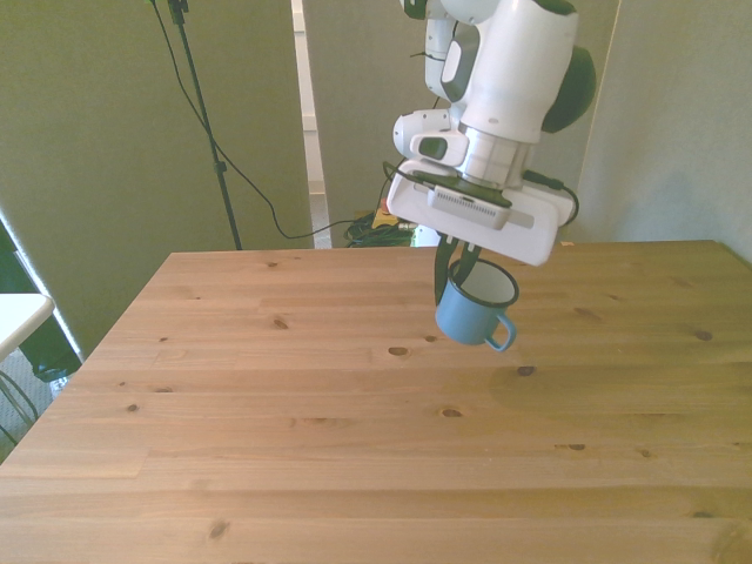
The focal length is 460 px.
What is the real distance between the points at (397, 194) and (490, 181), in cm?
11.5
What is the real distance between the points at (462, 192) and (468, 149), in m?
0.06
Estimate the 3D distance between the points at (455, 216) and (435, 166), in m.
0.06
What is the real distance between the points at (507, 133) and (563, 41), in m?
0.09
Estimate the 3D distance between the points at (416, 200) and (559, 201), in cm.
15.9
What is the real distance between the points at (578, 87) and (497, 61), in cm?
14.1
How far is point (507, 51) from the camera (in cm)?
43.5
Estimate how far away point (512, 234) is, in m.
0.52
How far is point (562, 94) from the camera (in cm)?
52.8
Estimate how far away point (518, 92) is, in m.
0.44
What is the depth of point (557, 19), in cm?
42.0
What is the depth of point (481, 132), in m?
0.47
